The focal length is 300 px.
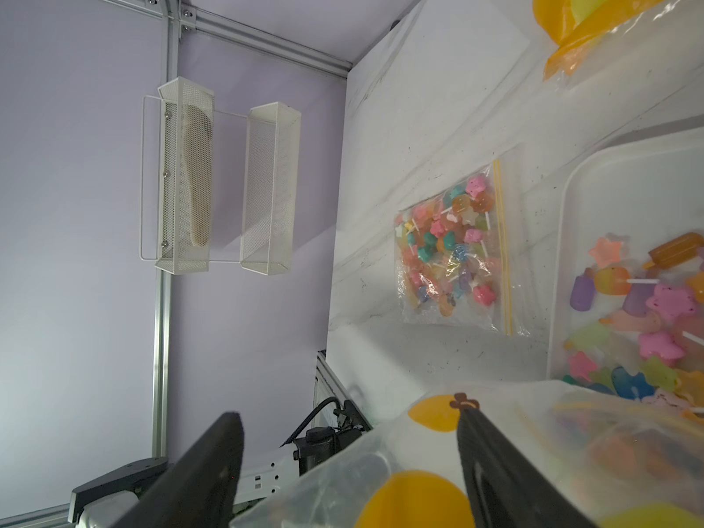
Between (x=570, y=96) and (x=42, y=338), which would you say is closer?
(x=570, y=96)

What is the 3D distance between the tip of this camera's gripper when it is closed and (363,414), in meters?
0.565

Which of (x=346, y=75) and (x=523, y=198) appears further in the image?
(x=346, y=75)

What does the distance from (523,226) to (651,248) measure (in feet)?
0.341

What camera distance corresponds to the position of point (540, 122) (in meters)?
0.298

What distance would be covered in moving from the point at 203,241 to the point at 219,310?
21.4 centimetres

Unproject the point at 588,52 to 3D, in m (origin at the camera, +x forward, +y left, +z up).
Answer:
(0.238, -0.189, 0.158)

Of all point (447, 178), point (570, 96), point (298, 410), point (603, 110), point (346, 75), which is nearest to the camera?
point (603, 110)

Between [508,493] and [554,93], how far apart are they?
33.6 cm

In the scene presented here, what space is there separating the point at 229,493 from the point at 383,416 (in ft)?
1.650

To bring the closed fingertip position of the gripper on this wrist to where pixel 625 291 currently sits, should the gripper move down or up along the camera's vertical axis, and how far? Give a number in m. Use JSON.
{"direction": "up", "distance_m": 0.029}

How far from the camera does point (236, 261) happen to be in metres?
0.697

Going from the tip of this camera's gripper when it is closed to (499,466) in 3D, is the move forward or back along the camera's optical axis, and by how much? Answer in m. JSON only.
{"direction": "back", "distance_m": 0.024}

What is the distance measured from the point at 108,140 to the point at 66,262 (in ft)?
0.797

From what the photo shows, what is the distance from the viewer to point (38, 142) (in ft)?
1.747

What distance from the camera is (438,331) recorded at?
1.381ft

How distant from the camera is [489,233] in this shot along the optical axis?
341mm

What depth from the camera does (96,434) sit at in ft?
2.091

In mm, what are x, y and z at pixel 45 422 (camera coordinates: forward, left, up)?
(596, 628, -303)

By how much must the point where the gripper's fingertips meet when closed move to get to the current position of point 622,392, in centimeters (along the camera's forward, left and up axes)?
(12.8, -20.0, -3.9)

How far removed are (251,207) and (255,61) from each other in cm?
31.2

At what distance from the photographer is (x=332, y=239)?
2.666 feet

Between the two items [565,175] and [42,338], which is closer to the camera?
[565,175]

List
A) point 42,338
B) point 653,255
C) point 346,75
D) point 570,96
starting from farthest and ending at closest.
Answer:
1. point 346,75
2. point 42,338
3. point 570,96
4. point 653,255

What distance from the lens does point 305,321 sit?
2.676ft

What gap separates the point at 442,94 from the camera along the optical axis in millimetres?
424

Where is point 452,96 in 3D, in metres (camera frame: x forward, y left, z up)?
(0.406, -0.138, 0.215)
